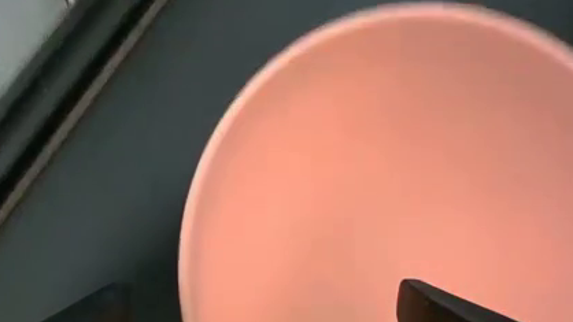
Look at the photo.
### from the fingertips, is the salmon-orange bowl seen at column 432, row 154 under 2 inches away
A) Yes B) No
B) No

